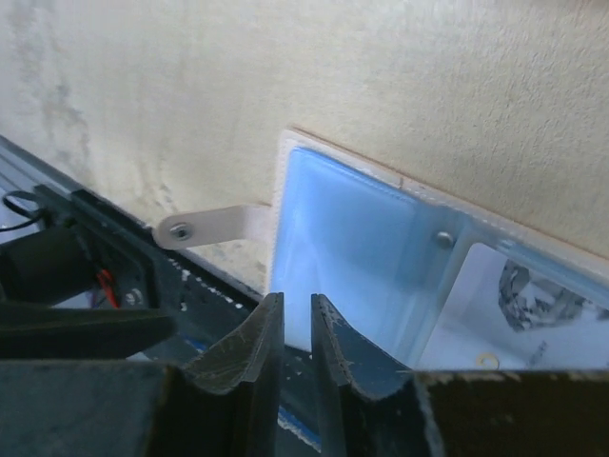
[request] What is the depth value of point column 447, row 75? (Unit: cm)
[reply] Along the camera's viewing axis, point column 447, row 75 is 13 cm out.
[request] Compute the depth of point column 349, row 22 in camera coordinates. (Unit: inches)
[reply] Along the camera's viewing axis, point column 349, row 22 is 6 in out.
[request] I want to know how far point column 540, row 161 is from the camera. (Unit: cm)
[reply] The camera sees point column 540, row 161 at a depth of 12 cm.
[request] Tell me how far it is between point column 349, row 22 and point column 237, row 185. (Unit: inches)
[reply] The distance separating point column 349, row 22 and point column 237, row 185 is roughly 4 in.
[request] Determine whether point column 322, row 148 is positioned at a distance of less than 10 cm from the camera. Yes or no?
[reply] no
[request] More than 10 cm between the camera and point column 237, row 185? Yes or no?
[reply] yes
